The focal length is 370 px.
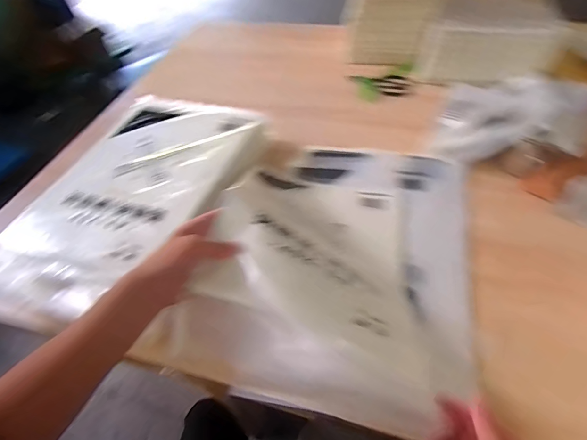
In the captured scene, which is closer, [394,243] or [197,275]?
[197,275]

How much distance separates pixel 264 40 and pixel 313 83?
0.273 m

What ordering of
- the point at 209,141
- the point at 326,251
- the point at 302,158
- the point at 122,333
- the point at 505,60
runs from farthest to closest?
the point at 505,60 → the point at 302,158 → the point at 209,141 → the point at 326,251 → the point at 122,333

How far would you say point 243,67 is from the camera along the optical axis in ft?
3.659

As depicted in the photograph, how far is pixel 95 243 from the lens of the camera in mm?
573

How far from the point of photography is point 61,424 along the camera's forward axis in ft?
1.251

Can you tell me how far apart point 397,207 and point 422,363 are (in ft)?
1.040

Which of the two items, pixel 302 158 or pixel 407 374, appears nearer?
pixel 407 374

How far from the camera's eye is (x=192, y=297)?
1.385 feet

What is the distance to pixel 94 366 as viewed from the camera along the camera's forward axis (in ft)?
1.284

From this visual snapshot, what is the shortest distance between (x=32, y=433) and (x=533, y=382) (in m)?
0.580

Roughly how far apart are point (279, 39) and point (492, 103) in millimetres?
607

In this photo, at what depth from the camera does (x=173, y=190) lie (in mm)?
623

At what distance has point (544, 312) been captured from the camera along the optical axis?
54.2 centimetres

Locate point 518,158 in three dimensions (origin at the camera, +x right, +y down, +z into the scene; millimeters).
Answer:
(418, -113, 691)

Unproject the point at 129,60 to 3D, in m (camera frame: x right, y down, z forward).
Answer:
(-1.050, -1.021, 2.340)

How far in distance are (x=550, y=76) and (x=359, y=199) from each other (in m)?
0.564

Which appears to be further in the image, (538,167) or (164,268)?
(538,167)

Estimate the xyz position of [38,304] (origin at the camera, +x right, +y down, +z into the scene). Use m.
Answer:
(-0.363, 0.120, 0.520)

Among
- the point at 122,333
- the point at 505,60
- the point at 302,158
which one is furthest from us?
the point at 505,60

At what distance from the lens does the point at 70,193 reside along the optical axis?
2.095 ft

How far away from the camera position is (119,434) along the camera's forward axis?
3.912ft

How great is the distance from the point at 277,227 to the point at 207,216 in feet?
0.296
